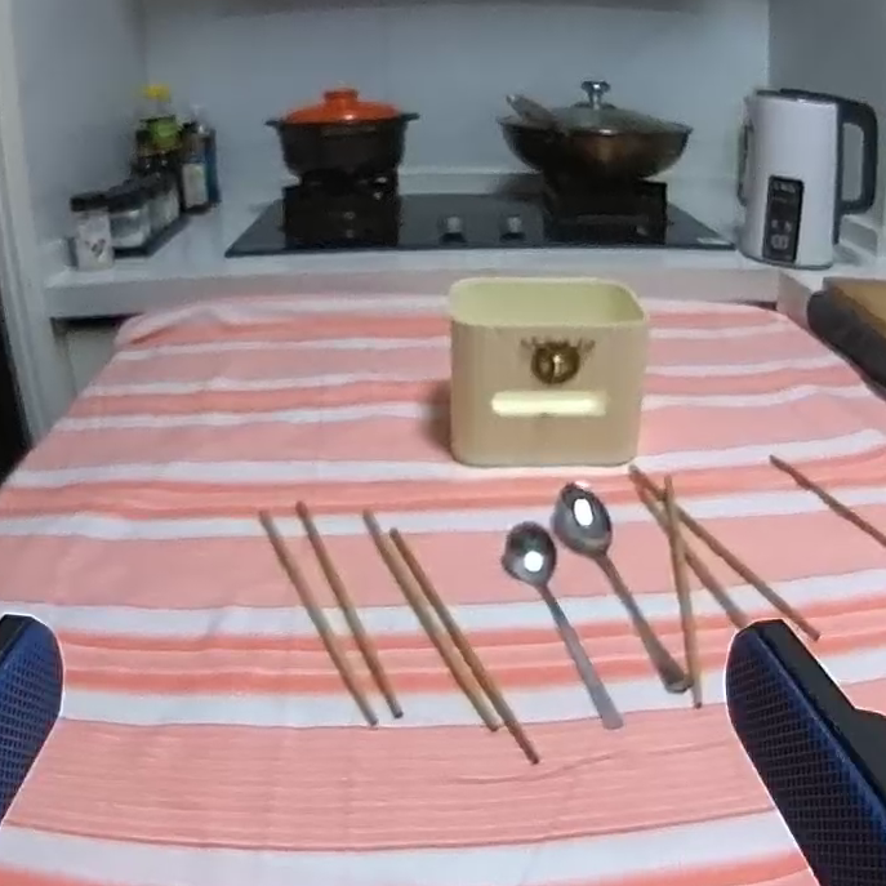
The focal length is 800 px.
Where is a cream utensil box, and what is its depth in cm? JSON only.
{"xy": [550, 356], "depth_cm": 62.2}
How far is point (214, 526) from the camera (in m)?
0.594
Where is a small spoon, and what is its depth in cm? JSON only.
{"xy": [528, 548], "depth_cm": 52.8}
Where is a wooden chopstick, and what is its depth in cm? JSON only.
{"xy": [793, 472], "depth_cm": 62.1}
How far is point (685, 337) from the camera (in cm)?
91.6
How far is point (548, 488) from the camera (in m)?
0.629
